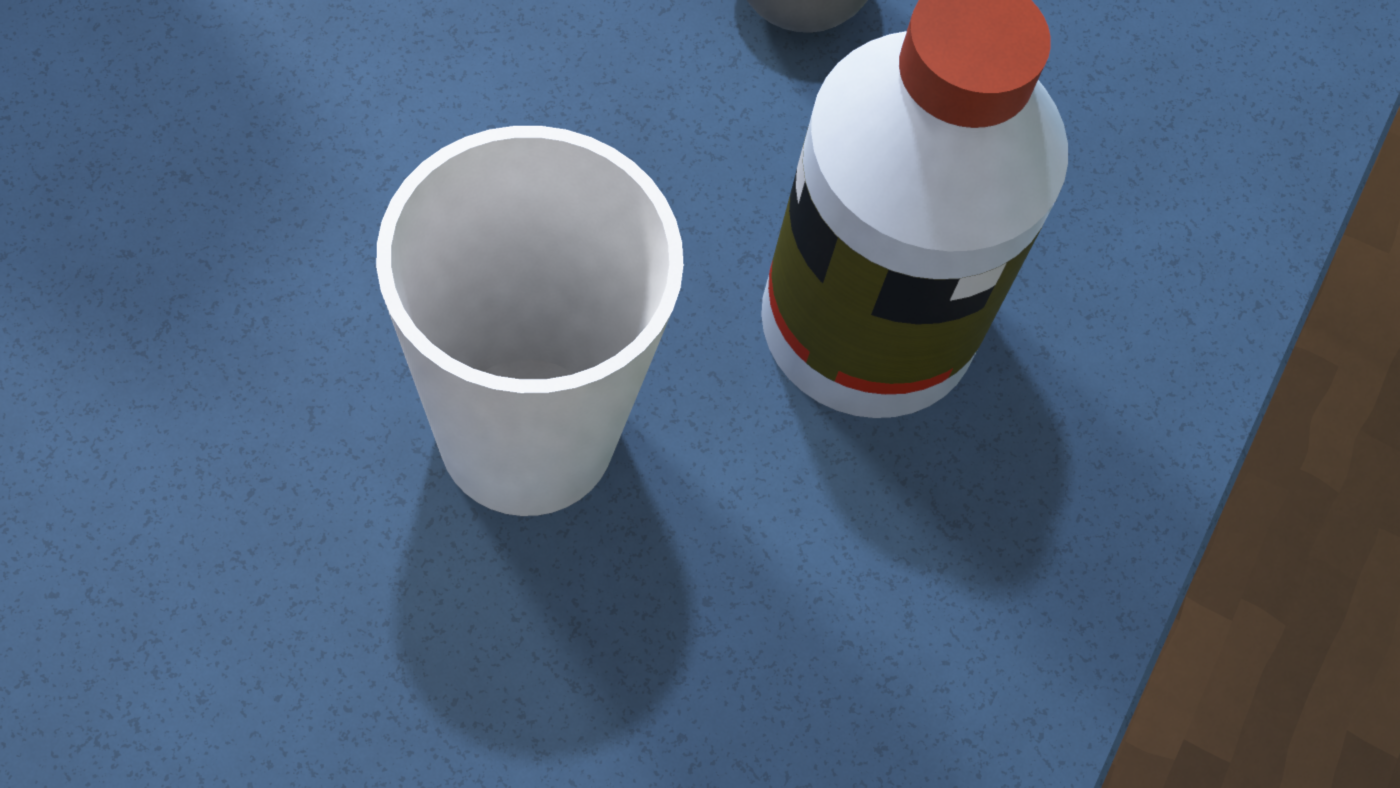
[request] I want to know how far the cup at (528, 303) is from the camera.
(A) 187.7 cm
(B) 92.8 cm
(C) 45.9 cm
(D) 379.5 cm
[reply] C
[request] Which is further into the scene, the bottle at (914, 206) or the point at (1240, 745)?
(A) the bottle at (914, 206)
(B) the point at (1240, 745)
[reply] B
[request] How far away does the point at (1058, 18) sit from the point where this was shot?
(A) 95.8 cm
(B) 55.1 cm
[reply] B
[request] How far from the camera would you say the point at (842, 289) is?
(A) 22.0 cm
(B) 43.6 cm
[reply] B
